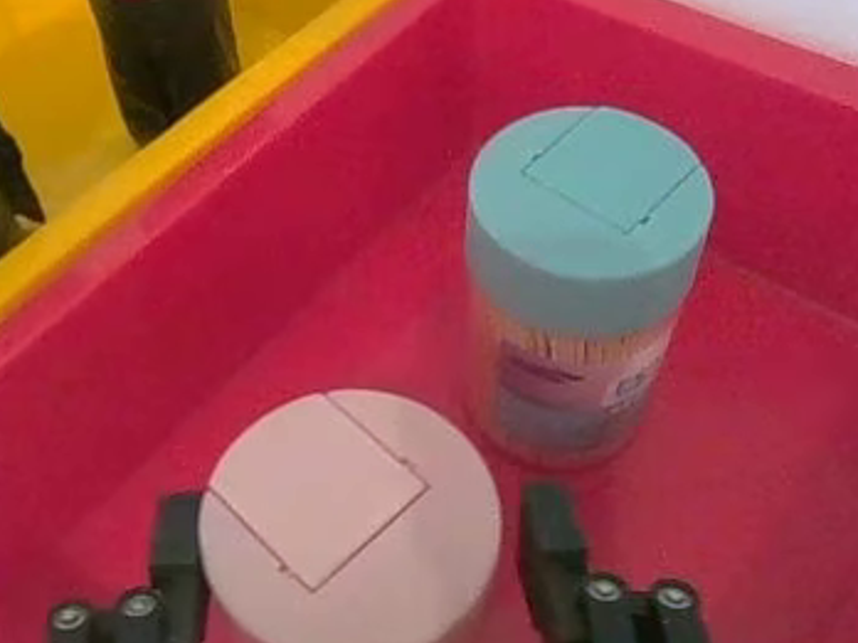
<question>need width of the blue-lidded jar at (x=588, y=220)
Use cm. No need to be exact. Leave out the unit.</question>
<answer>4</answer>
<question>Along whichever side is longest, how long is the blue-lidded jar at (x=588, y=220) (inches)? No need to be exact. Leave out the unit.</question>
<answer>3</answer>
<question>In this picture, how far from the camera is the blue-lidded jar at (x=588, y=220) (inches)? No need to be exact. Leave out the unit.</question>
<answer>8</answer>
